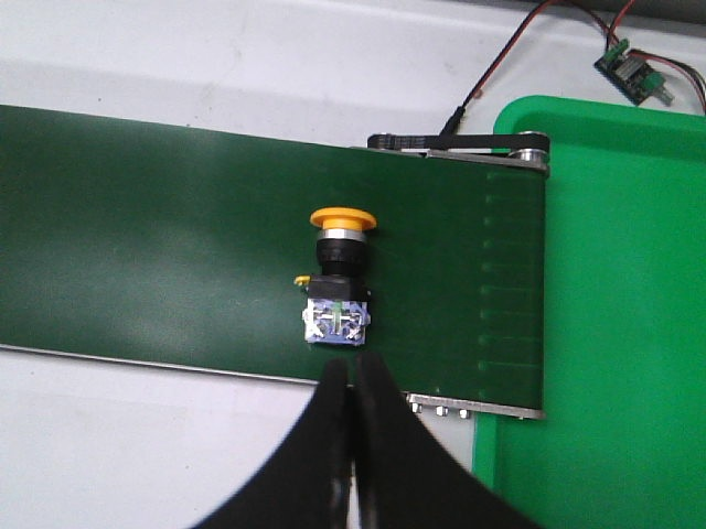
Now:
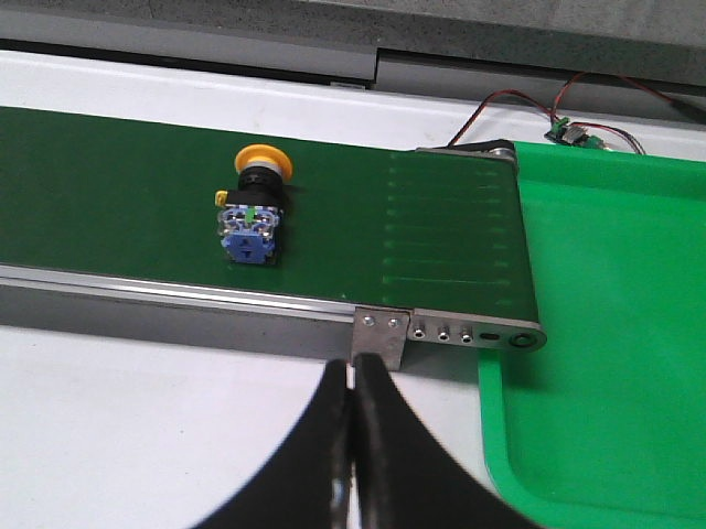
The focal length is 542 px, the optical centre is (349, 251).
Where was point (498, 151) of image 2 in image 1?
[528, 154]
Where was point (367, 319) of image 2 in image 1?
hidden
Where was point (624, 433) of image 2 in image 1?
[609, 468]
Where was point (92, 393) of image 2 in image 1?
[97, 429]
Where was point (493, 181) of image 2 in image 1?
[517, 204]
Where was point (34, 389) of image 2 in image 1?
[42, 425]
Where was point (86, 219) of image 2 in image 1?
[53, 278]
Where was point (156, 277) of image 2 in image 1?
[139, 357]
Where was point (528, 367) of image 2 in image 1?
hidden
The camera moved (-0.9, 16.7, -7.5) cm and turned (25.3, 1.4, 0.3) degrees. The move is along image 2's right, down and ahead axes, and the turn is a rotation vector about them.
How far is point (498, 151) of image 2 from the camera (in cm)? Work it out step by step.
Same point in image 1: (528, 154)
Lens distortion: small
Corrected for the turn = (528, 154) rotated by (-25.3, -1.4, -0.3) degrees = (517, 397)
Disparity in y = 397 - 151 = 246 px
Pixels from centre = 397 - 251 = 146 px
Depth = (focal length · move down - pixels from centre · move ahead) / disparity = (542 · 16.7 - 146 · (-7.5)) / 246 = (9051.4 - (-1095)) / 246 = 10146.4 / 246 = 41.2 cm
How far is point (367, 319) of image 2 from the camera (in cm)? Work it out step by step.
Same point in image 1: hidden, so can't triangulate
Depth ≈ 32.1 cm
